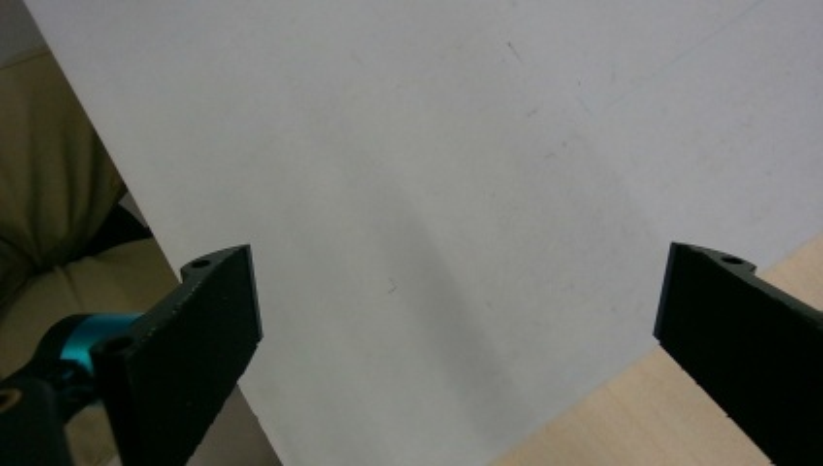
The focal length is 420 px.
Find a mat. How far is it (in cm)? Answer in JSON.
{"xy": [437, 195], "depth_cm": 24.1}
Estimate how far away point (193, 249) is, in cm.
24.2
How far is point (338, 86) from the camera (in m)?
0.25
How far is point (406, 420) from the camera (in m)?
0.22
